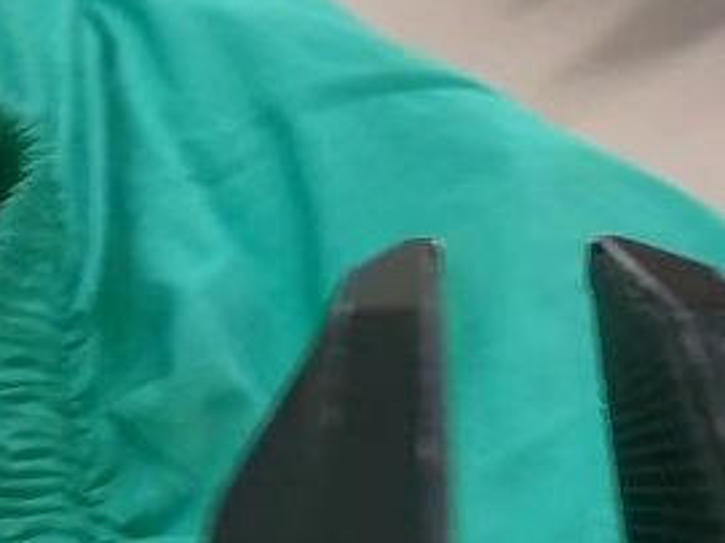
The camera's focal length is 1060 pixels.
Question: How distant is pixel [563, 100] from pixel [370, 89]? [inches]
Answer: 2 inches

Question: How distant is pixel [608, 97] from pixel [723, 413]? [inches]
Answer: 7 inches

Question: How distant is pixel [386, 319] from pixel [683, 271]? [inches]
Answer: 1 inch

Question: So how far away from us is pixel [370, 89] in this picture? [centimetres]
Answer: 20 centimetres

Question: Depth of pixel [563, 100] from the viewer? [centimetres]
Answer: 24 centimetres

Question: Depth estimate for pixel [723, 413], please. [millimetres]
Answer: 67 millimetres

